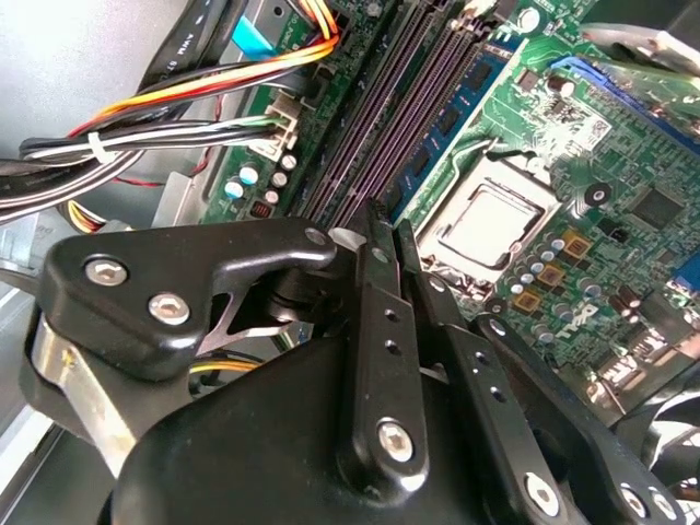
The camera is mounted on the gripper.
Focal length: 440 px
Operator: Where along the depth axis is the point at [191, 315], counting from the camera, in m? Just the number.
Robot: 0.074
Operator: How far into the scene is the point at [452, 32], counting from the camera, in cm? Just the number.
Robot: 15.6
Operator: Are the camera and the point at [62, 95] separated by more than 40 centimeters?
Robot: Nope
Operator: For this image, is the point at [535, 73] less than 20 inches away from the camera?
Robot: Yep
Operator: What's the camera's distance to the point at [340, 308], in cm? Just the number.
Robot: 11.3
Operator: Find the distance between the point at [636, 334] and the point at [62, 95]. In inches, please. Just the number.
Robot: 12.3
